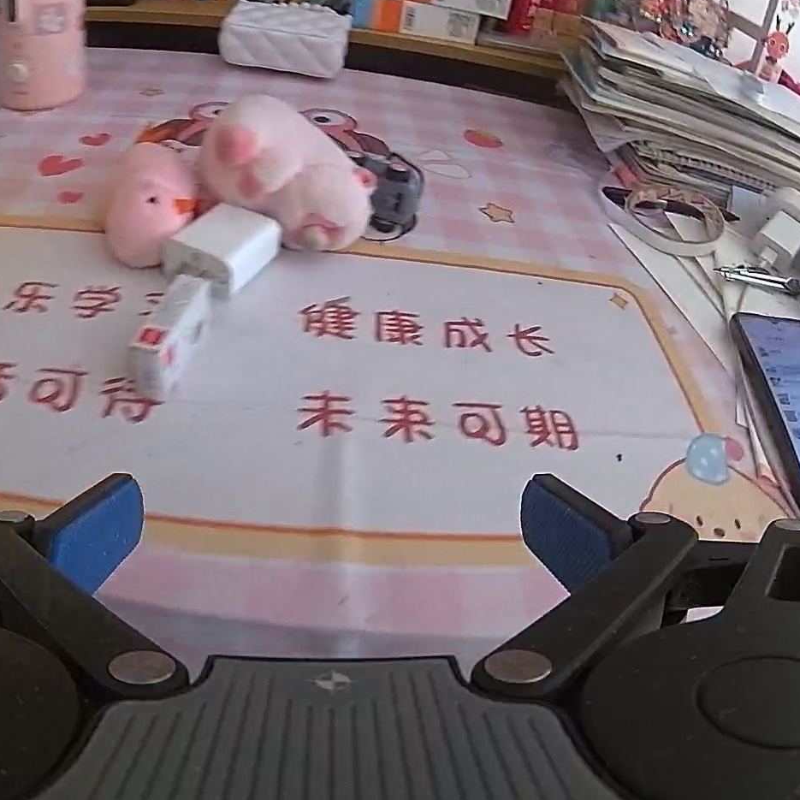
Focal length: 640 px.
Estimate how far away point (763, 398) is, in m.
0.31
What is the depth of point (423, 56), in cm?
65.4
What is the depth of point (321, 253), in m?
0.37
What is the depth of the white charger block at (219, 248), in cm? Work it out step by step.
Real size ≈ 4.5 cm
Opposite edges: (193, 221), (250, 280)
Size in pixels = √((250 - 193)² + (280 - 221)²) = 82 px
Depth = focal length · real size / size in pixels = 640 · 4.5 / 82 = 35.1 cm
